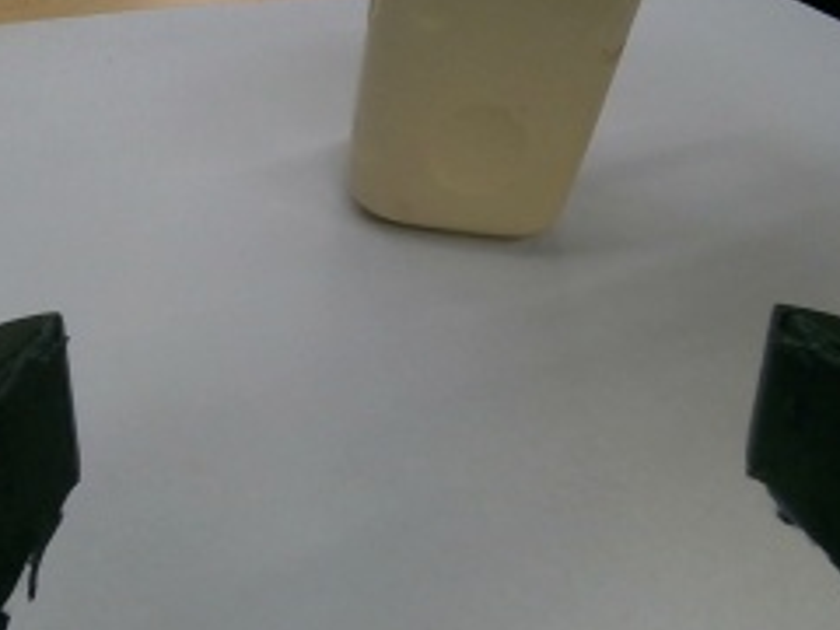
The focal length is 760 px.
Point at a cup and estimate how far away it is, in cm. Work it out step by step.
Pixel: (505, 1)
Edges: (367, 32), (609, 73)
Span in the image = √((609 − 367)² + (73 − 32)²) = 245 px
Actual span ≈ 7.8 cm
Distance from the camera = focal length × actual span ÷ span in the image = 760 × 7.8 ÷ 245 = 24.2 cm
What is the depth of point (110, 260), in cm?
26.0
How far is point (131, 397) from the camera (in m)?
0.217
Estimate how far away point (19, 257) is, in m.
0.256
